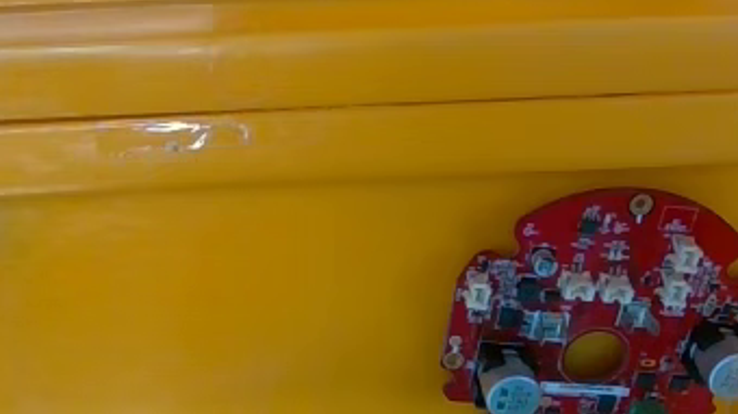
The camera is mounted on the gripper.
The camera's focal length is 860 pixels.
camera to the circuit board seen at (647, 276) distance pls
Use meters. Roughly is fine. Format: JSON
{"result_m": 0.24}
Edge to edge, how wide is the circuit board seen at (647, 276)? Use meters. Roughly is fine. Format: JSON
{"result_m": 0.08}
